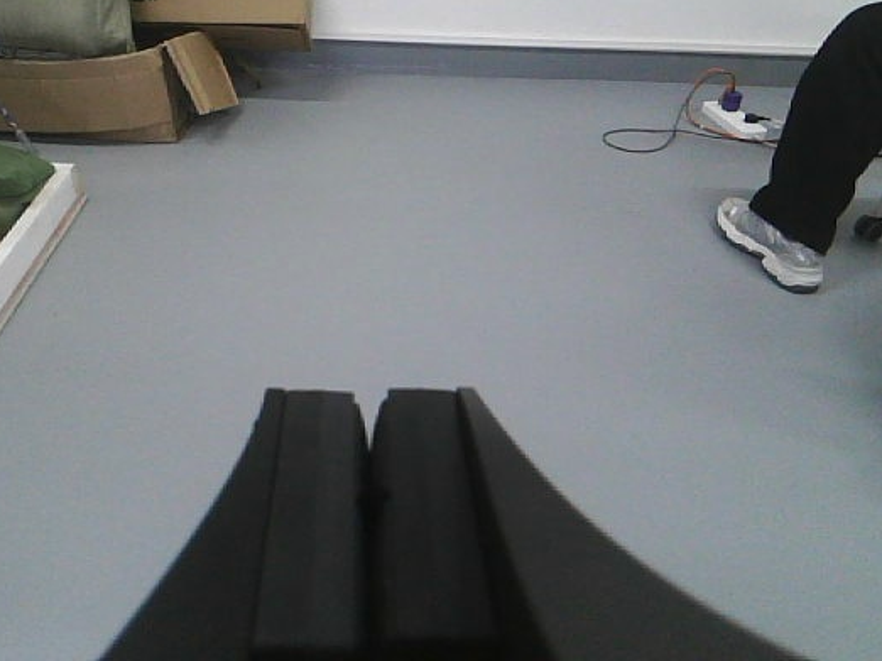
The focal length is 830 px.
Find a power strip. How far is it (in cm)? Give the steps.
Pixel: (729, 120)
Opposite edges: (702, 109), (766, 134)
Size in the image = √((766 − 702)² + (134 − 109)²) = 69 px
Real size ≈ 19.3 cm
Depth = focal length × real size ÷ size in the image = 830 × 19.3 ÷ 69 = 232.2 cm
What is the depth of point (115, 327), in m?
1.587
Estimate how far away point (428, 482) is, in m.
0.110
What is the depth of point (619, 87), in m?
2.675
